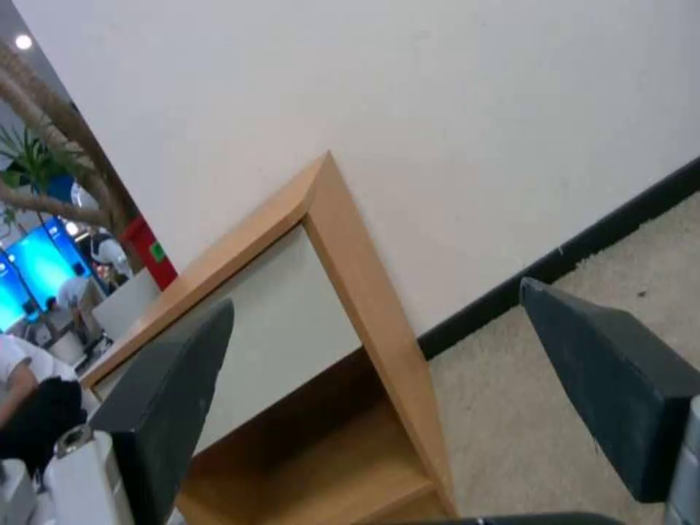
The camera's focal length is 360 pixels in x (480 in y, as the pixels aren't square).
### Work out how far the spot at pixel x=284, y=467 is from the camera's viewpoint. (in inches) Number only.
30.1

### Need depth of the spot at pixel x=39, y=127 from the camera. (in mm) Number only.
1021

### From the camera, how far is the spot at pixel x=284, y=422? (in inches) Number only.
34.9

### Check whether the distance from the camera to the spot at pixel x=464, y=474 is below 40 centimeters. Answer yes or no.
no

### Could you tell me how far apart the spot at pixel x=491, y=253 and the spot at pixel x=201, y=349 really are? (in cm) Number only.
78.4

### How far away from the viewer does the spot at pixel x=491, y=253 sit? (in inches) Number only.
31.4

